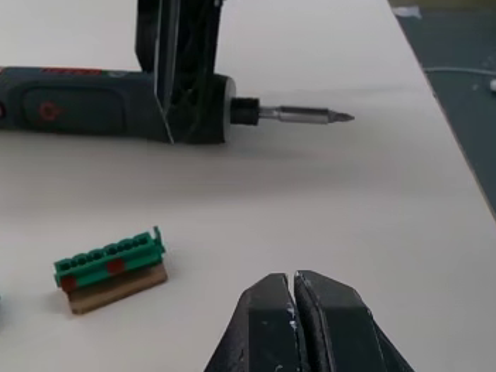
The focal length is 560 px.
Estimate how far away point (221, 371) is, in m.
0.07
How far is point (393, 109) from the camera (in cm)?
31.6
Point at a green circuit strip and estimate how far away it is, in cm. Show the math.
Location: (134, 253)
Opposite edges: (55, 280), (162, 243)
Span in the image = sqrt((162 - 55)^2 + (280 - 243)^2) = 113 px
Physical span ≈ 4.6 cm
Depth = focal length * physical span / span in the image = 560 * 4.6 / 113 = 22.8 cm
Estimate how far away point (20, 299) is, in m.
0.24
